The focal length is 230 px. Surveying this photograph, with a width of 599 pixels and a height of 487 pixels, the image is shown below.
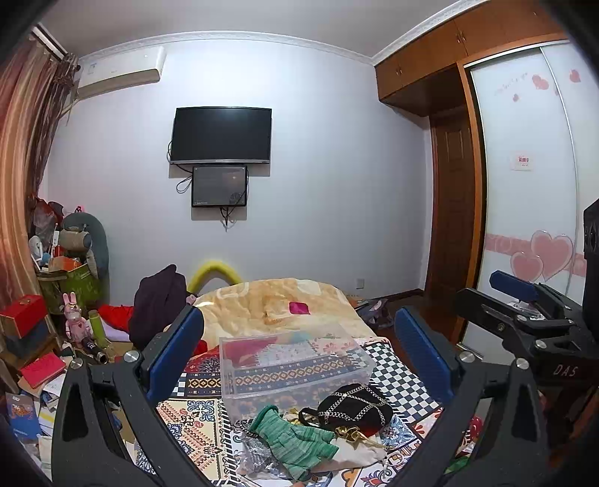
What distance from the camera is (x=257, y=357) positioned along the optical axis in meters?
0.433

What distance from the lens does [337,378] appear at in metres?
0.313

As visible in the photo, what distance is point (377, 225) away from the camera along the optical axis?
2.057 m

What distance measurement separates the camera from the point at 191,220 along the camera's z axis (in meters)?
1.540

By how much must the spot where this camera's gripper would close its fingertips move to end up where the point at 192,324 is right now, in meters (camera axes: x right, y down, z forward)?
(-0.051, 0.005, -0.034)

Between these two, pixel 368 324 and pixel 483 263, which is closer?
pixel 483 263

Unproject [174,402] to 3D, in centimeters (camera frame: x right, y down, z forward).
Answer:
(-22.9, 29.1, 29.6)

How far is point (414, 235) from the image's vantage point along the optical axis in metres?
2.243

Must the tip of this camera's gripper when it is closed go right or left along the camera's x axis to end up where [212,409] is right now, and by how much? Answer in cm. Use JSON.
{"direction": "left", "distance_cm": 15.2}

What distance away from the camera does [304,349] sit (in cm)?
46.3

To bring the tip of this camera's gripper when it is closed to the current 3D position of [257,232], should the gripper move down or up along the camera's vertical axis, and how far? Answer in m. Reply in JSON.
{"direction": "up", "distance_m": 0.109}

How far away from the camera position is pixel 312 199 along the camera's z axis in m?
1.811

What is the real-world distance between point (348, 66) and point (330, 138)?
866mm

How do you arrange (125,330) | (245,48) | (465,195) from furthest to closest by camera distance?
(465,195) → (245,48) → (125,330)

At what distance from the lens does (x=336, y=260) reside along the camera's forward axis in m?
1.970

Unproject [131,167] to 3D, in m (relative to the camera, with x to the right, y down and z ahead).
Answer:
(-1.255, -0.557, 1.316)

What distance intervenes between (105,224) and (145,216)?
381 millimetres

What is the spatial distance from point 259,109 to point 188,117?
53.2 centimetres

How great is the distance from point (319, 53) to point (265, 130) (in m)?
1.051

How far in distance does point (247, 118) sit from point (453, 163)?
6.422ft

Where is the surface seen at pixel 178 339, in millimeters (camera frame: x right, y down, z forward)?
(-52, 42, 83)

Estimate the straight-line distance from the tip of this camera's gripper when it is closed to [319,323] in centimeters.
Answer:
75.8

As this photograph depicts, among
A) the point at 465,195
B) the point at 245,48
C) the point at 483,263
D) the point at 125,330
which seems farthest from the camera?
the point at 465,195

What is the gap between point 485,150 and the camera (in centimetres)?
100.3

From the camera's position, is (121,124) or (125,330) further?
(121,124)

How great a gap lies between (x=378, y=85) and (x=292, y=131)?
1.114 metres
